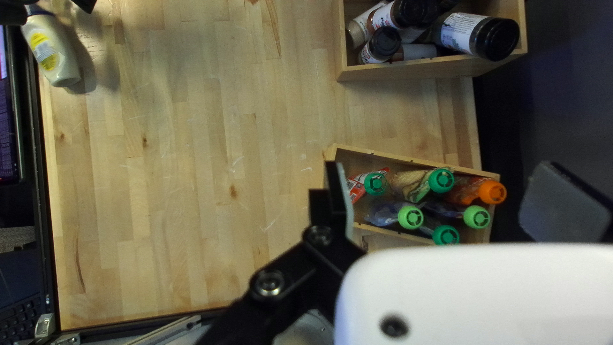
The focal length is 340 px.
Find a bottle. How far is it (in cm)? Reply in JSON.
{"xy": [43, 33], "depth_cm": 52.2}
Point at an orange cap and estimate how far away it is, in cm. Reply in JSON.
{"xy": [492, 191], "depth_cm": 45.0}
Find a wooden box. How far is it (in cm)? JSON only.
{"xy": [456, 66], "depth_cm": 55.9}
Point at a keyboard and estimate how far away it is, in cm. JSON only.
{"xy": [20, 315], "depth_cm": 55.8}
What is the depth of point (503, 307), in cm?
7.0
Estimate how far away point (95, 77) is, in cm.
57.4
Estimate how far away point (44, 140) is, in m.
0.57
